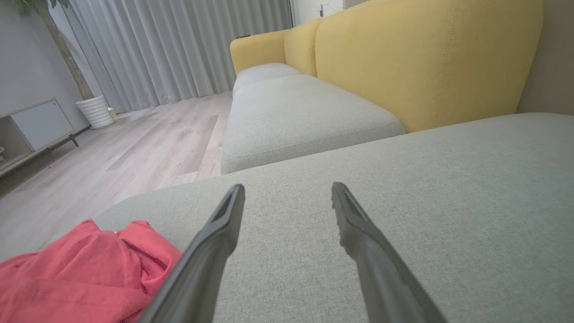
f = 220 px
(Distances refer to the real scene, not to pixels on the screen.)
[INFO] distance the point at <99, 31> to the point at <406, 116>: 410.6 centimeters.
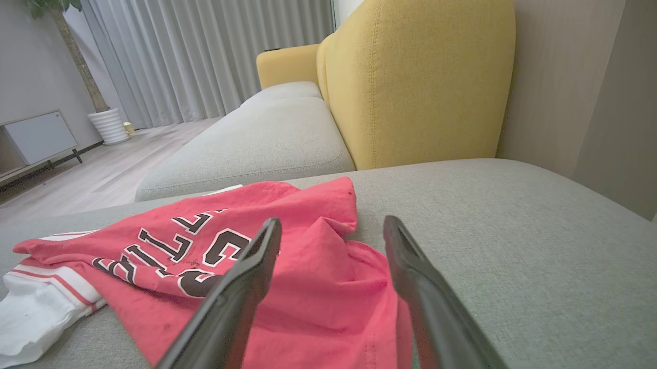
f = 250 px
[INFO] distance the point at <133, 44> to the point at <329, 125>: 376.1 centimeters.
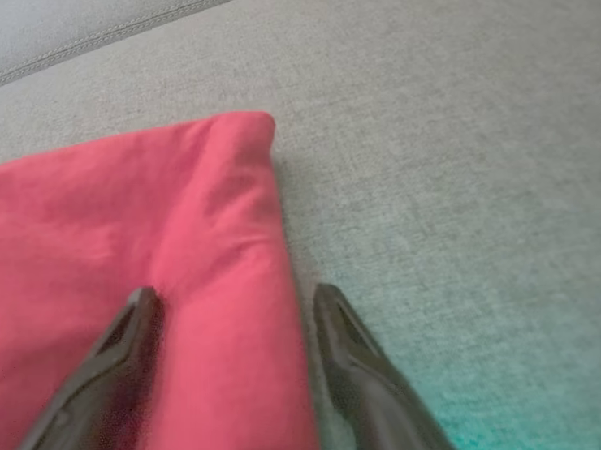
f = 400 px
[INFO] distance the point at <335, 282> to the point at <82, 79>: 20.6 centimeters.
